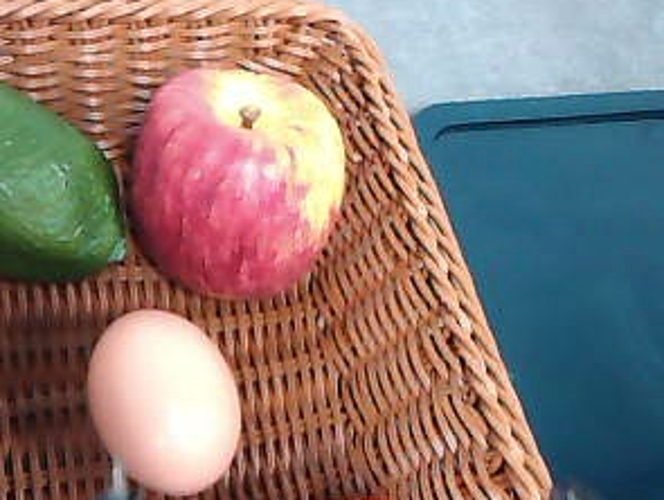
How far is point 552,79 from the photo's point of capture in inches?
19.34

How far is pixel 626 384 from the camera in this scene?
400 millimetres

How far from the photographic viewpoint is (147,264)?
0.36 meters

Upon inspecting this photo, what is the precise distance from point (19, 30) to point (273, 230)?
0.12 m

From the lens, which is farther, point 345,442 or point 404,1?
point 404,1

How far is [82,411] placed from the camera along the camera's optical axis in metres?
0.33

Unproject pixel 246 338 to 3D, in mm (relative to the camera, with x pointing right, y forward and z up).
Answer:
(-30, 360, -31)

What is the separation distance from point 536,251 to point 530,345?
4.7 centimetres

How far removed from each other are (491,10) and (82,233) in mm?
267

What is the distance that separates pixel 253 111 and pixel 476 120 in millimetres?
153

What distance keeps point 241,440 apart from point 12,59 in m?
0.15

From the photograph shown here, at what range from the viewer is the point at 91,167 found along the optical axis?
12.91 inches

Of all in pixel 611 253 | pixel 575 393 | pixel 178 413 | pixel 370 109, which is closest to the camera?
pixel 178 413

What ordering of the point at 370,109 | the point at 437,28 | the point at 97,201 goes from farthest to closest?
the point at 437,28 → the point at 370,109 → the point at 97,201

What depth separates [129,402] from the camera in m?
0.30

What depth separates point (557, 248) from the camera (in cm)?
43.0

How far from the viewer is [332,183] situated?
331 mm

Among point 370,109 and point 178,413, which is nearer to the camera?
point 178,413

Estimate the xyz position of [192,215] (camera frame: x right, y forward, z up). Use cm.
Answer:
(-4.3, 31.7, 1.1)

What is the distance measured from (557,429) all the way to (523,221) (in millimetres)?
95

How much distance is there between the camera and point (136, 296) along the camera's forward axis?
14.15 inches

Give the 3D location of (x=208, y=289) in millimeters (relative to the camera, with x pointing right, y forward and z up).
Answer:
(-41, 340, -13)

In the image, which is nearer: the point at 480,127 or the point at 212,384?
the point at 212,384
